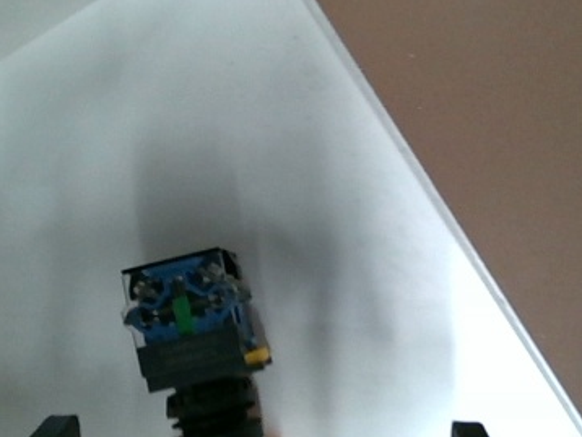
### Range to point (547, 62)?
41.8 centimetres

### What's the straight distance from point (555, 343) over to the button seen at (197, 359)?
29.6 centimetres

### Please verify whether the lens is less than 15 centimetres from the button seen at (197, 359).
nope

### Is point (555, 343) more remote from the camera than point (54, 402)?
yep

